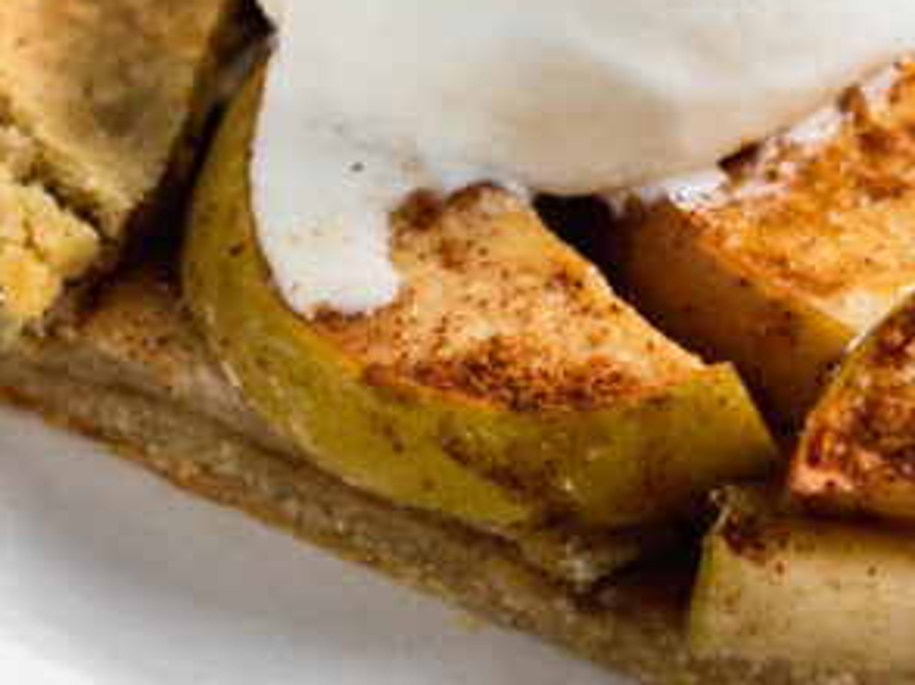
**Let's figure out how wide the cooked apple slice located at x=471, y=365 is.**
0.9 inches

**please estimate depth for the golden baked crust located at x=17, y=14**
15.6 inches

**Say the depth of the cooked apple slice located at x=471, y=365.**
14.2 inches

